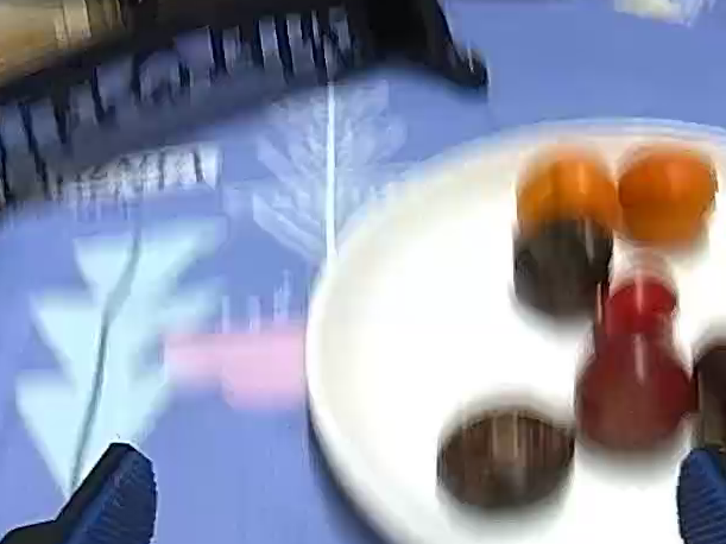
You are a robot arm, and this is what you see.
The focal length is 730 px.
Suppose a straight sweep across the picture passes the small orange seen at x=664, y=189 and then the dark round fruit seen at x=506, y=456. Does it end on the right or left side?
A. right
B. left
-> B.
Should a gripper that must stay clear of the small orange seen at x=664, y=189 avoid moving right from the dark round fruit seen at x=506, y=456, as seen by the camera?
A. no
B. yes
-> B.
